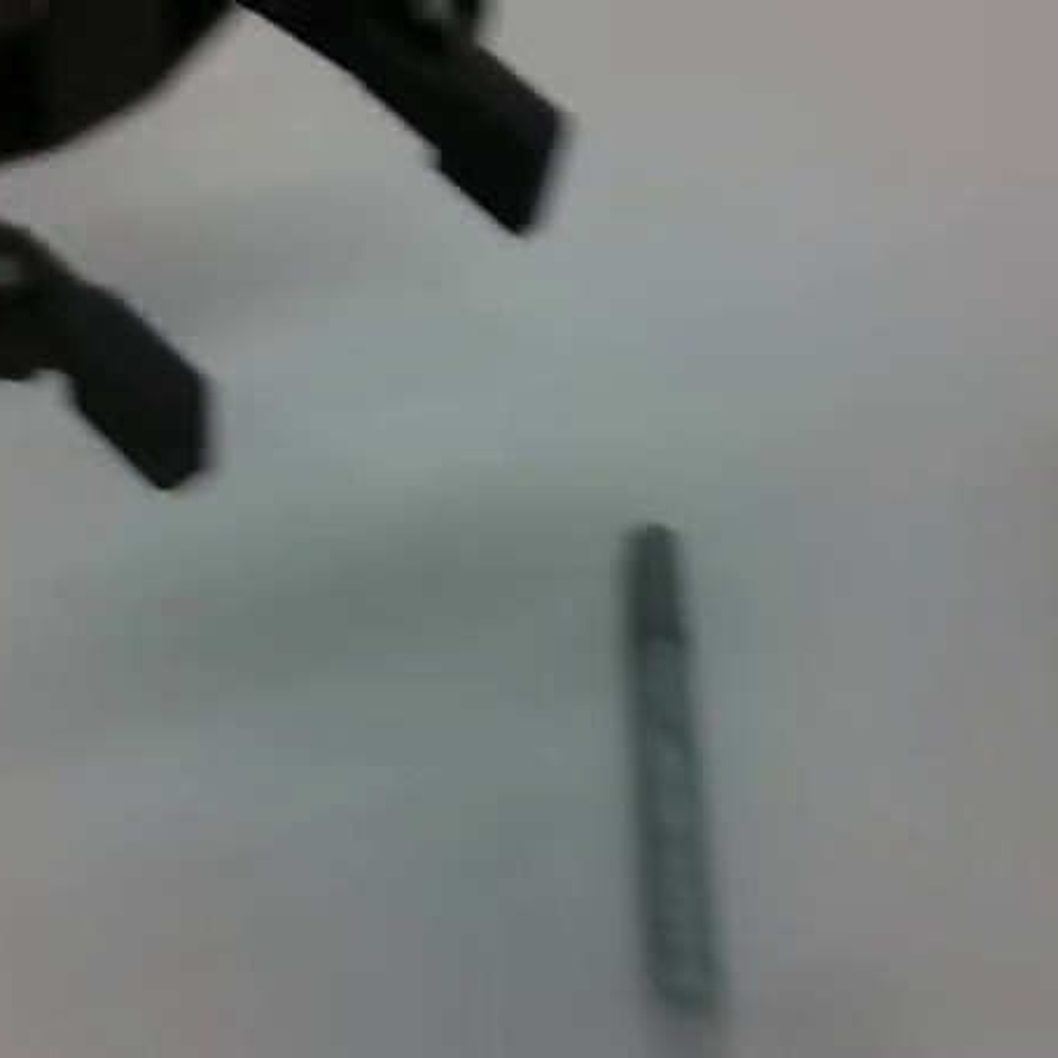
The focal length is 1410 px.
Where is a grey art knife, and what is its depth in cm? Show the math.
Pixel: (671, 797)
Opposite edges: (639, 819), (704, 813)
Span in pixels = sqrt((704 - 639)**2 + (819 - 813)**2) = 65 px
Actual span ~ 1.4 cm
Distance from the camera = focal length * actual span / span in pixels = 1410 * 1.4 / 65 = 30.4 cm
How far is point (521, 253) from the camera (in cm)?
41.4
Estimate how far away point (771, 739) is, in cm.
30.7
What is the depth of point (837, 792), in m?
0.299
